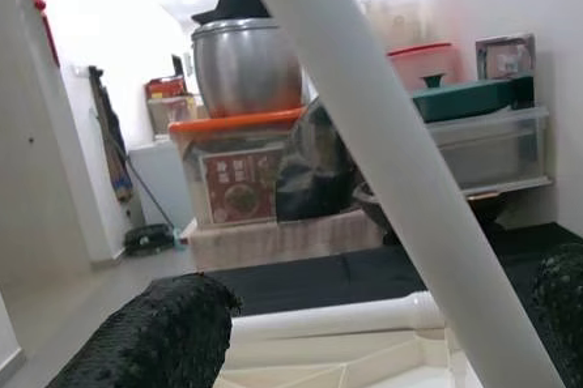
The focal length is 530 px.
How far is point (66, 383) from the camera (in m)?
0.067
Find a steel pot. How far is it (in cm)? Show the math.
Position in the image: (243, 58)
Endpoints: (243, 20), (252, 112)
Size in pixels = sqrt((252 - 243)**2 + (112 - 20)**2) = 92 px
Real size ~ 18.8 cm
Depth = focal length * real size / size in pixels = 530 * 18.8 / 92 = 108.3 cm
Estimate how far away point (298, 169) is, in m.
1.122
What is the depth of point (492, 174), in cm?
92.6
